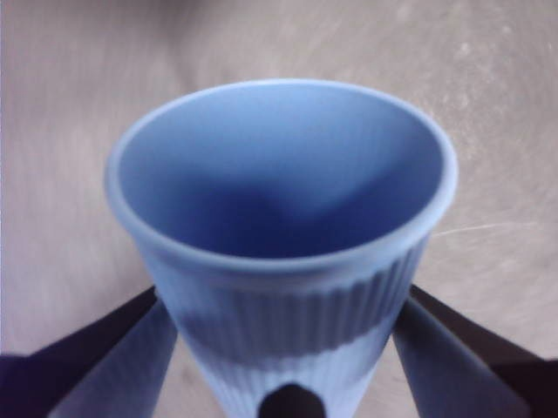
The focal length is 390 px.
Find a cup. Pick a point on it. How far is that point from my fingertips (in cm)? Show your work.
Where the fingertips would meet: at (285, 283), depth: about 13.4 cm
Cup: at (280, 204), depth: about 13.6 cm
Forward = object depth - fingertip depth = 13.6 - 13.4 = 0.2 cm
Right of the fingertips: about -0.2 cm
Down from the fingertips: about -2.7 cm
Straight-line distance = sqrt(forward^2 + right^2 + down^2) = sqrt(0.2^2 + (-0.2)^2 + (-2.7)^2) = 2.7 cm
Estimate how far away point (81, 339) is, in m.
0.09
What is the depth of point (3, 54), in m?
0.18
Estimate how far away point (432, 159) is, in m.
0.09
